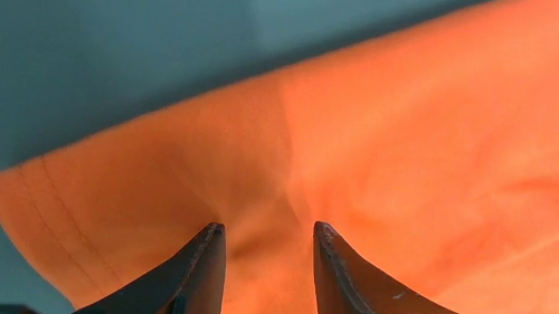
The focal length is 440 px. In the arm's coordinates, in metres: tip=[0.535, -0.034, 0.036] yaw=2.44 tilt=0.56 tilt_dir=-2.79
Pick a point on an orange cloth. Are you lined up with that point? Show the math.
Orange cloth: pixel (452, 139)
Spot straight below the gripper: (267, 234)
Gap right in the picture ≈ 0.072 m
Gap up in the picture ≈ 0.026 m
Picture right, in the arm's axes = (cos(yaw), sin(yaw)) = (cos(2.44), sin(2.44)) = (-0.764, 0.645)
Picture up, in the arm's axes = (-sin(yaw), cos(yaw)) = (-0.645, -0.764)
Move = gap right · picture right + gap up · picture up = 0.072 · (-0.764, 0.645) + 0.026 · (-0.645, -0.764) = (-0.072, 0.027) m
Target = tip + move = (0.535, -0.034) + (-0.072, 0.027) = (0.463, -0.007) m
Distance to move = √((-0.072)² + 0.027²) = 0.077 m
Lined up (within 0.02 m)? 0.077 ≥ 0.02, so no
